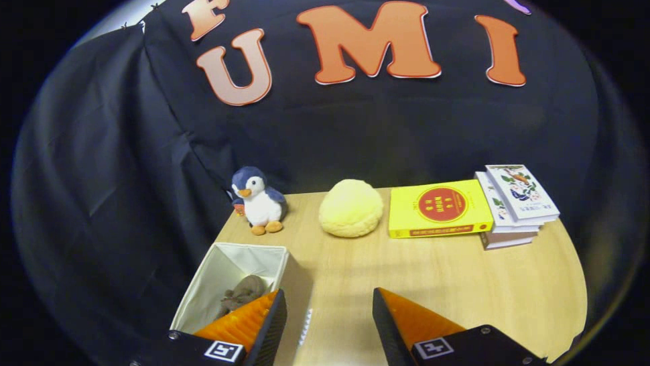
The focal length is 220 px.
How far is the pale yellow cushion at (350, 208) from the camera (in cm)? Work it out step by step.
Actual span ≈ 15.7 cm
Edges: (320, 204), (383, 214)
Span in the image = √((383 - 320)² + (214 - 204)²) = 64 px
Distance from the camera = focal length × actual span / span in the image = 220 × 15.7 / 64 = 54.0 cm
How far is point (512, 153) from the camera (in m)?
0.53
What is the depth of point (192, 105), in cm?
73.1
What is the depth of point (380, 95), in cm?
55.0
